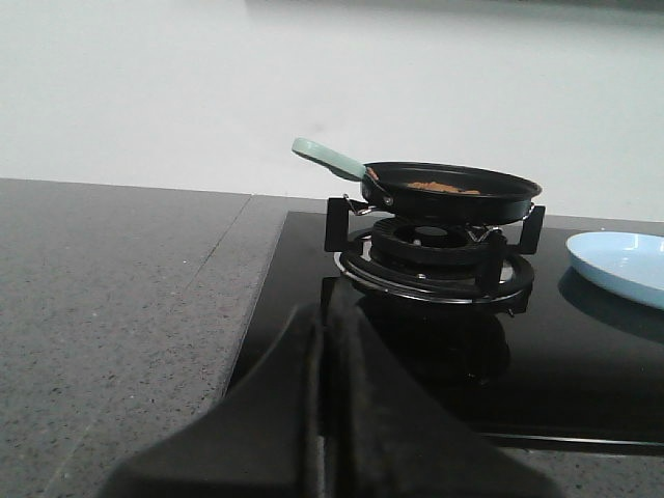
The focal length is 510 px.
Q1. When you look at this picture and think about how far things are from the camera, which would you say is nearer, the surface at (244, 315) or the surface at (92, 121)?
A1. The surface at (244, 315)

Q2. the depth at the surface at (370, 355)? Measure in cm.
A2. 9.6cm

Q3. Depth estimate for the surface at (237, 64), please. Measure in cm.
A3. 69.1cm

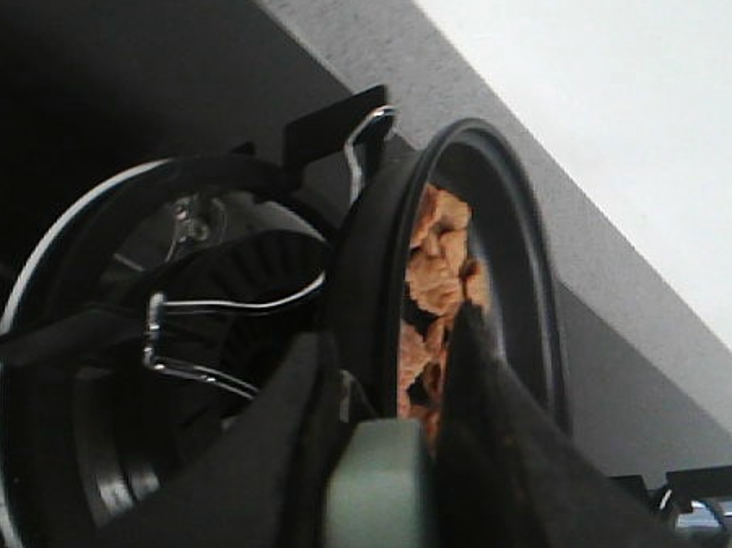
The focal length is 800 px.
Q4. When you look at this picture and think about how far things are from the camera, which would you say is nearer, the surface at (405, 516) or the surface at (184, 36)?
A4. The surface at (405, 516)

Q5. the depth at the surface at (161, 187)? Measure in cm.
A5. 26.3cm

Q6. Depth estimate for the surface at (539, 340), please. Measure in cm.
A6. 32.1cm

